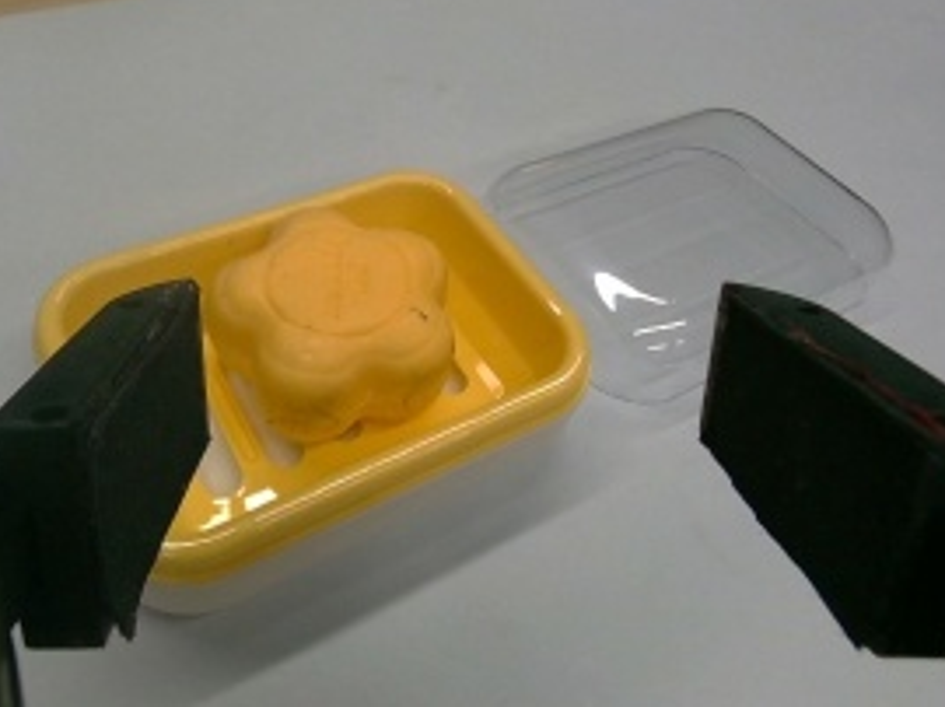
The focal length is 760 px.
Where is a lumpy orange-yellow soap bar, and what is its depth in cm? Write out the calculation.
Position in the image: (327, 316)
Endpoints: (273, 234), (411, 410)
Span in the image = sqrt((411 - 273)^2 + (410 - 234)^2) = 224 px
Actual span: about 5.9 cm
Depth = focal length * actual span / span in the image = 760 * 5.9 / 224 = 20.0 cm
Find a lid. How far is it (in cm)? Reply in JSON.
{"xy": [684, 208], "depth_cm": 29.5}
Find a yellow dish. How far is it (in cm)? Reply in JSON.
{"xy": [512, 355], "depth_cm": 22.0}
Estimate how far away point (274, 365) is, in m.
0.18
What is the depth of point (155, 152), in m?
0.29
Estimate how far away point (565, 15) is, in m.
0.39
